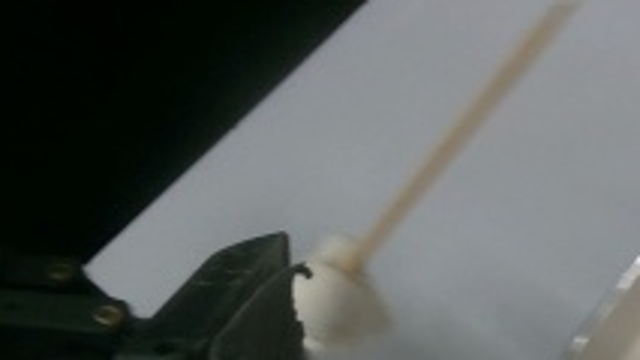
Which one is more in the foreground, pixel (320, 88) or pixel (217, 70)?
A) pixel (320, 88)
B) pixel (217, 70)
A
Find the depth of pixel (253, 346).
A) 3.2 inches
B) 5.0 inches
A
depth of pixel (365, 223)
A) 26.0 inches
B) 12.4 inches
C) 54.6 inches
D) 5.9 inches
B
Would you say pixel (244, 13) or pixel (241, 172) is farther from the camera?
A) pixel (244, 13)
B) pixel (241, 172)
A
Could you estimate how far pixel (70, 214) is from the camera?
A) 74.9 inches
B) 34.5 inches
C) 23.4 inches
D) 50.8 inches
C
